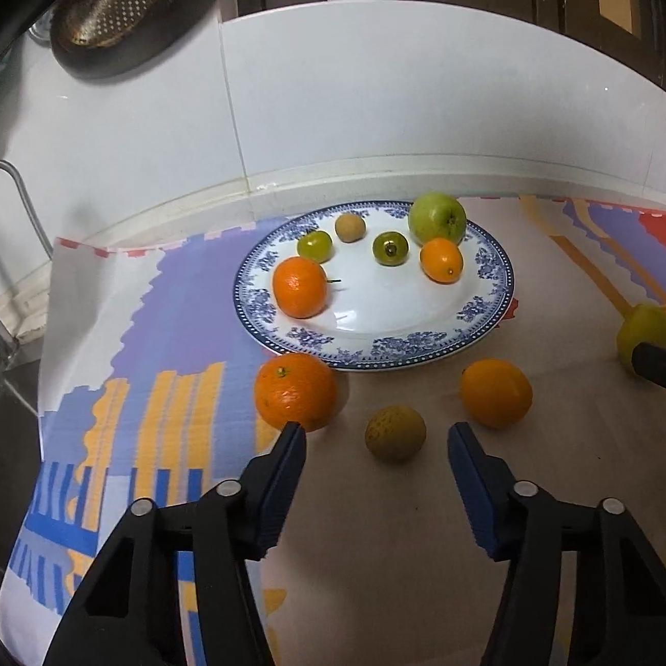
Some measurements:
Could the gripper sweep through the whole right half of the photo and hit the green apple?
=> Yes.
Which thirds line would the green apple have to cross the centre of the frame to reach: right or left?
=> Left.
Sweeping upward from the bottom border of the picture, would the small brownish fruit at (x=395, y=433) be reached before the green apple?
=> Yes.
